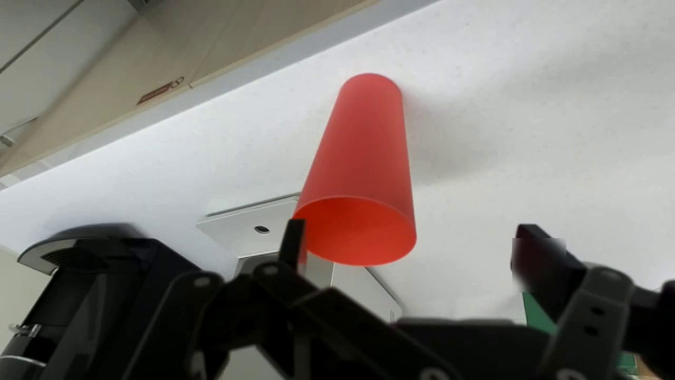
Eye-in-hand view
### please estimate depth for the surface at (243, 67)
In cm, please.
39.4 centimeters or so.

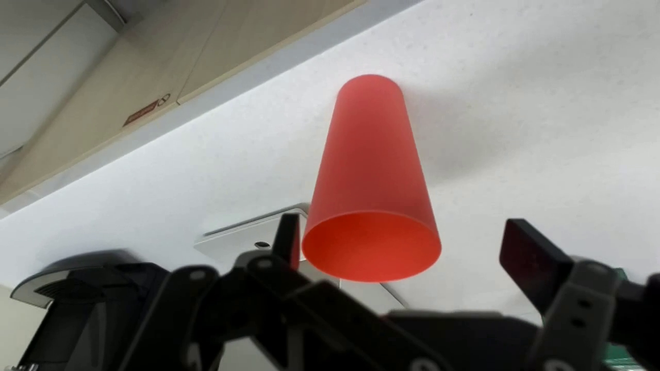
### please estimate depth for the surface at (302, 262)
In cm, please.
52.3 centimeters or so.

